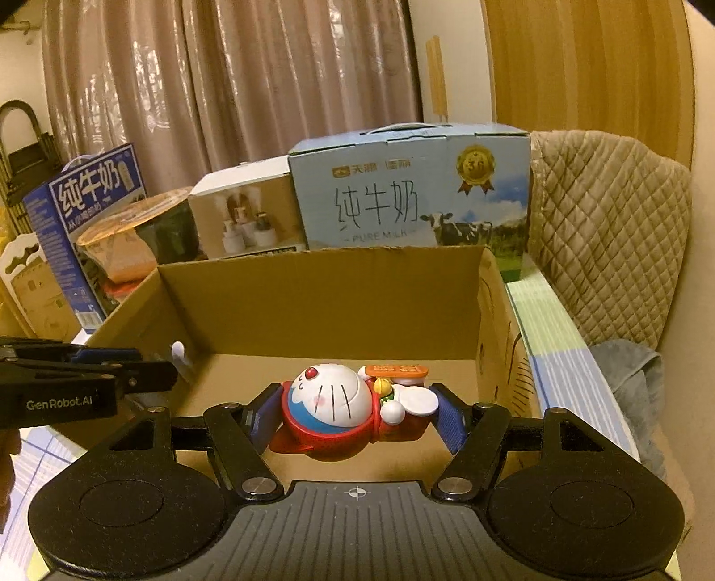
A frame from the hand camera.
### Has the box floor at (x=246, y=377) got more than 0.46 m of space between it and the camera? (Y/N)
N.

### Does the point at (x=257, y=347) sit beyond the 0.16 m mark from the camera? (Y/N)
Y.

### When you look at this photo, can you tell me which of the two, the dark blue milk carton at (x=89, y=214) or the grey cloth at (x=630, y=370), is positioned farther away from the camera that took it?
The grey cloth.

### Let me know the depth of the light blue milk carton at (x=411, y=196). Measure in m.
0.344 m.

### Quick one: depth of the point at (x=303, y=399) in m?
0.114 m.

